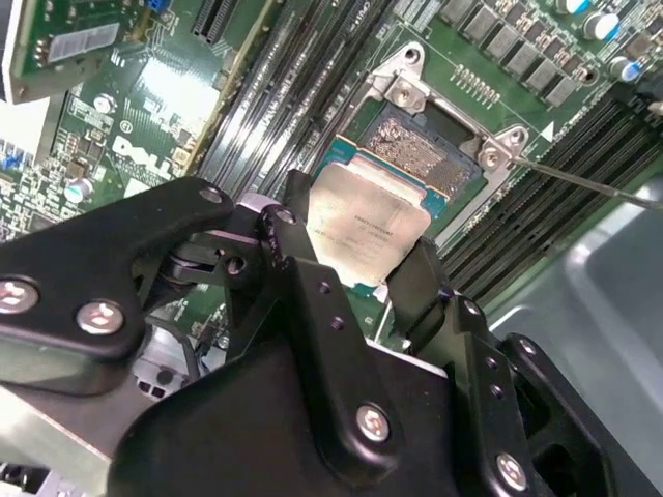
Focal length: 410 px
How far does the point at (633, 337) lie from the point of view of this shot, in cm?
Around 15.8cm
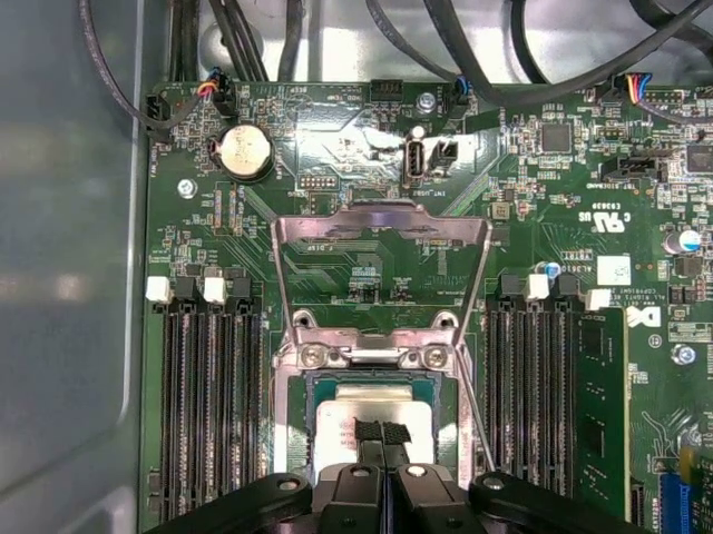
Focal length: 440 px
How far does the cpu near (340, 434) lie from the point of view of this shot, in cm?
Around 16.2cm
